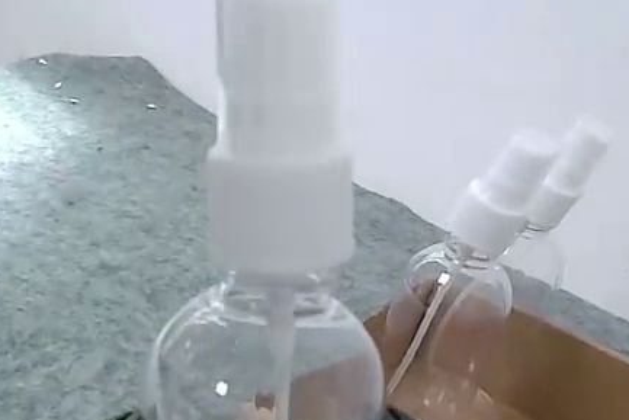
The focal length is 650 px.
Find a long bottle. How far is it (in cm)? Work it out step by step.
Position in the image: (449, 313)
Opposite edges: (410, 262), (510, 285)
Size in pixels = sqrt((510 - 410)**2 + (285 - 262)**2) = 103 px
Real size ~ 4.0 cm
Distance = focal length * real size / size in pixels = 650 * 4.0 / 103 = 25.2 cm
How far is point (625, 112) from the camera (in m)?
0.390
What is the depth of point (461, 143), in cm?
46.4
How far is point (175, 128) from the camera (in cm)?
57.0
